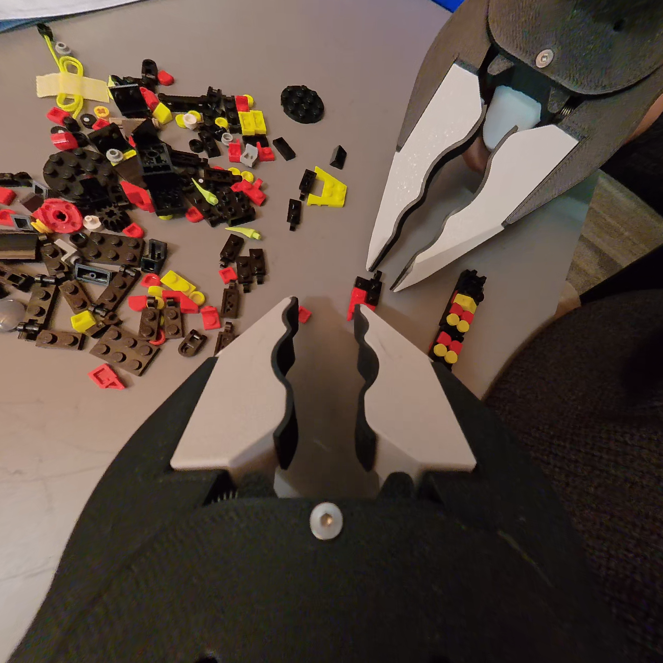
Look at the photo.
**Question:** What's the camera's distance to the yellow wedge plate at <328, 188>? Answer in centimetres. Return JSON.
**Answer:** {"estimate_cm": 19.0}

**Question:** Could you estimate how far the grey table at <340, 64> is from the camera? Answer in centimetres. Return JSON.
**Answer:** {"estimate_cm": 23.1}

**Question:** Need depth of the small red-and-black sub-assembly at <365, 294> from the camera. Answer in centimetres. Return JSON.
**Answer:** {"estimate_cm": 17.3}

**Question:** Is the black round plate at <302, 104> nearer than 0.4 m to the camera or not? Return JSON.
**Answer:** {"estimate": true}

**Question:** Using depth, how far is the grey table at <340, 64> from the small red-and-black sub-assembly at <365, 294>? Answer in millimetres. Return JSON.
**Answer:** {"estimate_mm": 207}

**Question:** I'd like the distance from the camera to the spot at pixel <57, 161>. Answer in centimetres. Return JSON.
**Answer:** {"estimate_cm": 14.7}

